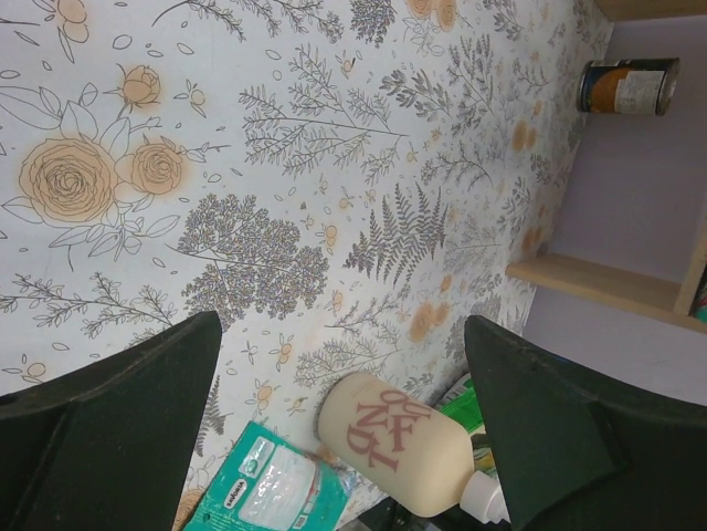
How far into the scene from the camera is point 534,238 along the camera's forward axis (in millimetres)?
676

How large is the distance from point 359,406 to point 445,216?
0.21 meters

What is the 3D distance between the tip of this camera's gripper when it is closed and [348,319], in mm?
231

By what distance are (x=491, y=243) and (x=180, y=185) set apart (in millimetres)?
426

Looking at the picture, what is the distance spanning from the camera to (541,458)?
91mm

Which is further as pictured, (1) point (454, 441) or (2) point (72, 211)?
(1) point (454, 441)

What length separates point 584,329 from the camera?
744mm

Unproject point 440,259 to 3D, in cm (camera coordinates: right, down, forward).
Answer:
(10.3, -1.1, 47.1)

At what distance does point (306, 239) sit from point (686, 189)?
0.63 m

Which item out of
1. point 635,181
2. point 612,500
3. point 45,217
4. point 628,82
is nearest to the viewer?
point 612,500

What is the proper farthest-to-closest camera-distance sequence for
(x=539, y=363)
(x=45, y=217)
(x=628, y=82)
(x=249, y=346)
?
(x=628, y=82) → (x=249, y=346) → (x=45, y=217) → (x=539, y=363)

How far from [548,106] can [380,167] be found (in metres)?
0.35

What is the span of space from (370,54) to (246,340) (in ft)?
0.73

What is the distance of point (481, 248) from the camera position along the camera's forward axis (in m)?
0.54

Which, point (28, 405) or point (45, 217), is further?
point (45, 217)

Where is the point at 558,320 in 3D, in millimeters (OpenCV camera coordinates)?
(382, 90, 770)

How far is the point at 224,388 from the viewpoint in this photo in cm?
29.9

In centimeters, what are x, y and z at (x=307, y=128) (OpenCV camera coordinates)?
(-2.5, -9.4, 28.9)

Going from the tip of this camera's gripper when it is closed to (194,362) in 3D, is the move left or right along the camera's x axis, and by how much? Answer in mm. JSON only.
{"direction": "left", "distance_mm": 42}

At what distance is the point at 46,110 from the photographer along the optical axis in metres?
0.18

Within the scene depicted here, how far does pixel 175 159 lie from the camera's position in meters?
0.23

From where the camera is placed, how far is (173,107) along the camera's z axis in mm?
222

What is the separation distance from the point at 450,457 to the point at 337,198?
21.0 cm

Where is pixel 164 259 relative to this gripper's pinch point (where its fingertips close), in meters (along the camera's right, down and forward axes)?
(-0.099, -0.024, 0.091)

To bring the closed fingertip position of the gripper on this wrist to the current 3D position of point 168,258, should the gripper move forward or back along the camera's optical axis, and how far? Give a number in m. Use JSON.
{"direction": "forward", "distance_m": 0.093}

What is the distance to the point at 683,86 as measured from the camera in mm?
630

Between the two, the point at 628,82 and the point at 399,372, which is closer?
the point at 399,372
